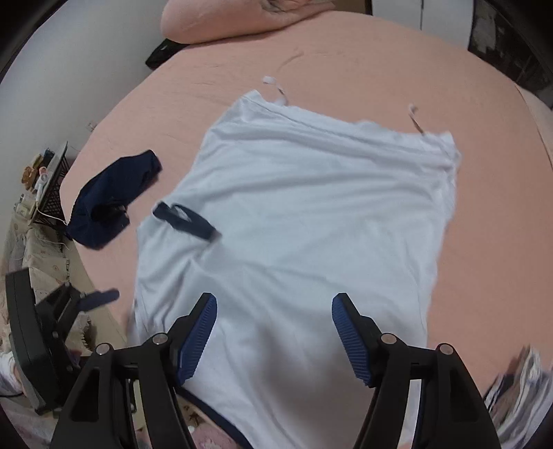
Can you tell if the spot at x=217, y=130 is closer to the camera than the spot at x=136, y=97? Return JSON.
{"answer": true}
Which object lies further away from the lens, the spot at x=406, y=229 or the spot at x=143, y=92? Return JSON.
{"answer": "spot at x=143, y=92"}
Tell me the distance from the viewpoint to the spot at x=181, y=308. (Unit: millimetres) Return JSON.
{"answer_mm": 203}
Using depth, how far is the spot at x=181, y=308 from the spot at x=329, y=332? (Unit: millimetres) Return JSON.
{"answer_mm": 151}
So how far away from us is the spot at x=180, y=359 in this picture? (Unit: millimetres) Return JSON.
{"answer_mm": 63}
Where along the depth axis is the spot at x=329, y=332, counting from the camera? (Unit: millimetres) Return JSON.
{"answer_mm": 169}
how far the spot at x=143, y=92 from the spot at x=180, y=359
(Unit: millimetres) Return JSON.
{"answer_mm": 824}
